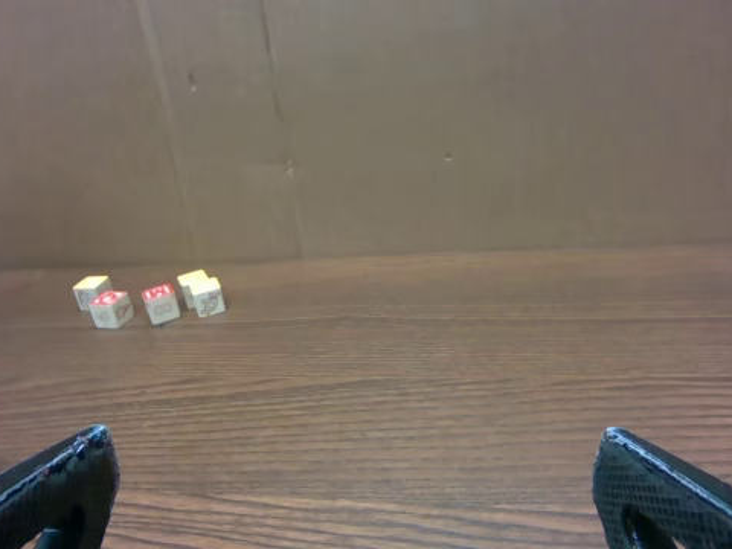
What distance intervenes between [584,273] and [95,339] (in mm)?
525

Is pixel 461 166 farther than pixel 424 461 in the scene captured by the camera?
Yes

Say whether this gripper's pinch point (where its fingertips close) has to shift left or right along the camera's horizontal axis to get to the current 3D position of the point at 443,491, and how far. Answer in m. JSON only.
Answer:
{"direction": "right", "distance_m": 0.050}

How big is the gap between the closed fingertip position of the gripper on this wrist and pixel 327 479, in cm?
24.7

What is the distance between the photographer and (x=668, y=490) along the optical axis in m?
0.07

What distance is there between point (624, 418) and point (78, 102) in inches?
26.27

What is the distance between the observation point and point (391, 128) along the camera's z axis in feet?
1.85

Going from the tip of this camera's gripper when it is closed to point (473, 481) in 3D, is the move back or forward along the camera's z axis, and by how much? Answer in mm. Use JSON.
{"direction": "forward", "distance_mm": 215}

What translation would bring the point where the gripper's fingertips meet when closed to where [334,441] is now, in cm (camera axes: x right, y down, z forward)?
(-2.0, 8.4, 25.6)

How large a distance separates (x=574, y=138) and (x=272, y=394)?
1.365ft

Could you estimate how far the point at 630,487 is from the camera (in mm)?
84

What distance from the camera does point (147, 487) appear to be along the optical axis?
327 millimetres

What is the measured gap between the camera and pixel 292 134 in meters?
0.58

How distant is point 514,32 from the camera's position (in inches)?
19.95

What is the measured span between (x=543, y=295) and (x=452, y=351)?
13.5 cm

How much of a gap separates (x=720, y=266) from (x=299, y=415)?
46.1 centimetres

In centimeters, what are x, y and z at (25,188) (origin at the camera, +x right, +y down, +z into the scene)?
(-46.8, -11.8, 66.0)

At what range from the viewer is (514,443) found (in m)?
0.34

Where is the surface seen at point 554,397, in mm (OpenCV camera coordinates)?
(140, 91, 371)

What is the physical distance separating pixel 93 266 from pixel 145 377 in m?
0.34

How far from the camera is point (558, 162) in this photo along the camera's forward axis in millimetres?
557

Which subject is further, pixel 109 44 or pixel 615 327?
pixel 109 44

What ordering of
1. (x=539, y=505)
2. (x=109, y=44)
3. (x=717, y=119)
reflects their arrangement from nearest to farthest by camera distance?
1. (x=539, y=505)
2. (x=717, y=119)
3. (x=109, y=44)

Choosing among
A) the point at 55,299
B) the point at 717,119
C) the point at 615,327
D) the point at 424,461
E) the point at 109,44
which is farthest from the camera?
the point at 55,299

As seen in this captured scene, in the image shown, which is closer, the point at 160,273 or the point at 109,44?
the point at 109,44

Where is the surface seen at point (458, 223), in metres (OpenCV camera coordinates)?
(0.111, -0.062, 0.603)

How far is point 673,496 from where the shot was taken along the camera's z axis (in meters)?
0.07
